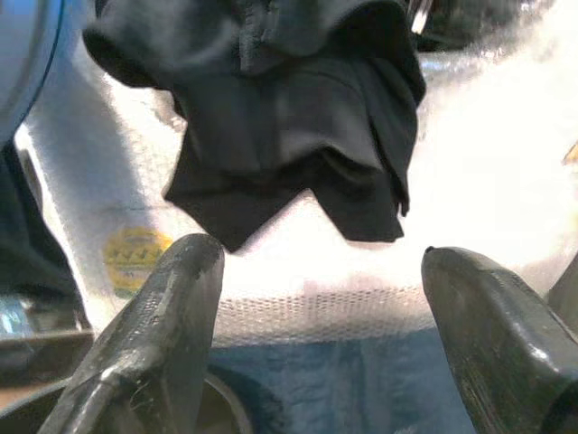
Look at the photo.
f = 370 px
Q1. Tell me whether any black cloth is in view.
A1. Yes, there is.

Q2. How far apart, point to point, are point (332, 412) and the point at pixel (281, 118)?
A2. 35.4 centimetres.

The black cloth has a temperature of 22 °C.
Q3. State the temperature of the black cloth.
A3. 22 °C

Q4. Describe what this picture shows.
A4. A piece of dark fabric lies over a shiny, silvery-white textured sheet, with two dark gripper fingers reaching in from the bottom corners and blue material along the lower edge.

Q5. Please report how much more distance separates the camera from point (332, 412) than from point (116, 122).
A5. 14.9 centimetres.

